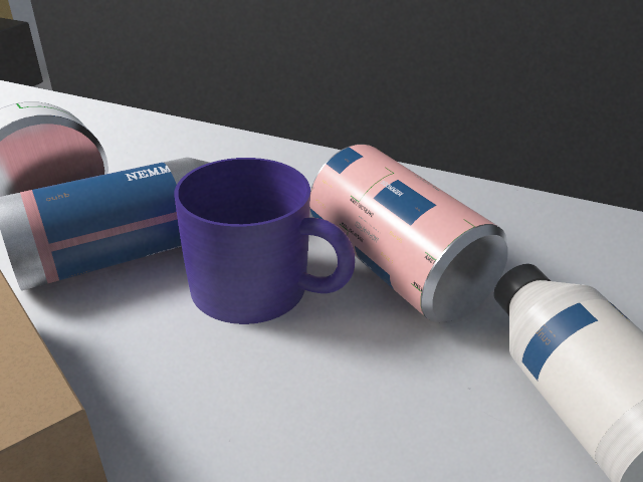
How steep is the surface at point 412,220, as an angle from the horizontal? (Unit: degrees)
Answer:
35
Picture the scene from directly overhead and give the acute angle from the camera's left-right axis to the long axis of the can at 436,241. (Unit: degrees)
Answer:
56
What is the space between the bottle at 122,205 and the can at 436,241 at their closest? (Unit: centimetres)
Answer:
2.9
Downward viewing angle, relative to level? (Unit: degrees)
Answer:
35
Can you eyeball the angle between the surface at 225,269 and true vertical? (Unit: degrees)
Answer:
1
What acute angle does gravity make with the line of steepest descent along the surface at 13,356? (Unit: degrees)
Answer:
90
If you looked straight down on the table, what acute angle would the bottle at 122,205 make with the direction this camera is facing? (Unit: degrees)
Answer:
59
